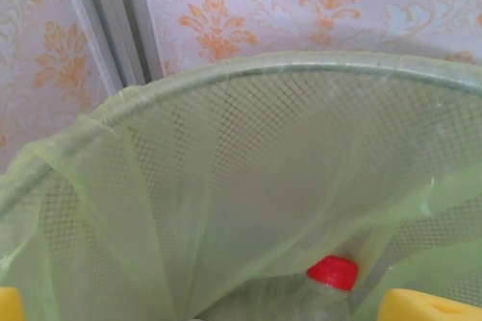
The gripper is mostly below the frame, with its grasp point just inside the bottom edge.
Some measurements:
From the jaws, how far left or right is the bin at (277, 65)? Answer in a sentence.
=> The left/right displacement of the bin at (277, 65) relative to the tool tip is 0.033 metres to the right.
With 0.19 metres more along my pointing direction, would I still be short of the bin at (277, 65)?
=> no
In the gripper's camera frame: up or down to point at the bin at (277, 65)? Answer in a sentence.
=> Seen from the hand camera, aiming at the bin at (277, 65) calls for a shift up.
